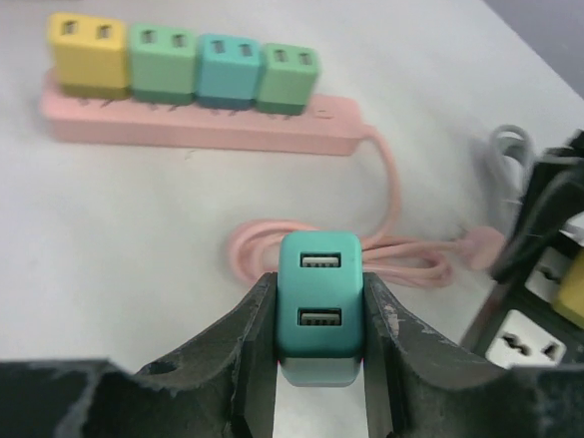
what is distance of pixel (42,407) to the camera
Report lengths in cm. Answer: It's about 3.4 centimeters away.
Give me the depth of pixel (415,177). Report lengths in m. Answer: 0.385 meters.
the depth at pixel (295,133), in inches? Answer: It's roughly 13.1 inches from the lens.
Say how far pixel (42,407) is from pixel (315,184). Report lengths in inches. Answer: About 12.6 inches, straight-line.
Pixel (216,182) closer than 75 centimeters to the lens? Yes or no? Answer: yes
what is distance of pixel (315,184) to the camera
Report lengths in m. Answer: I'd say 0.348 meters.
